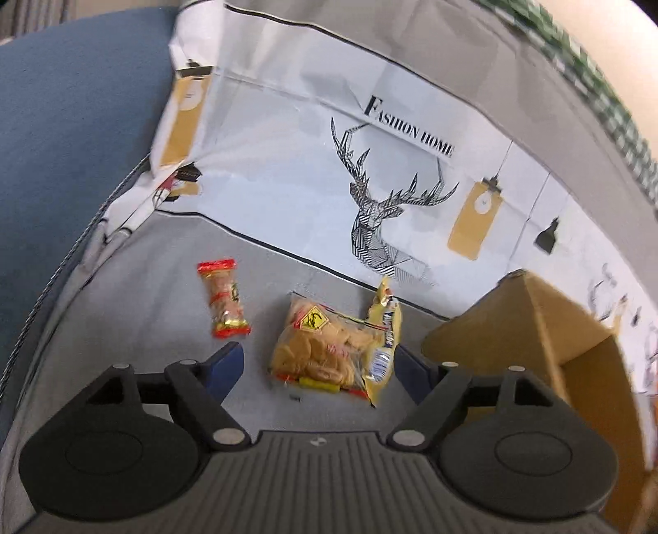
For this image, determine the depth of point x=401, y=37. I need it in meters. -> approximately 0.285 meters
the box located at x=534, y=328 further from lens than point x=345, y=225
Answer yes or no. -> no
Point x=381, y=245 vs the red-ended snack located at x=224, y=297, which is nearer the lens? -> the red-ended snack located at x=224, y=297
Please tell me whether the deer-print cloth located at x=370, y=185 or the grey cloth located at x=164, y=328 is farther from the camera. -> the deer-print cloth
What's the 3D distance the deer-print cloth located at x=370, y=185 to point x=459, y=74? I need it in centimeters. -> approximately 20.3 centimeters
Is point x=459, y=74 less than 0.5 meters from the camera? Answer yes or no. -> yes
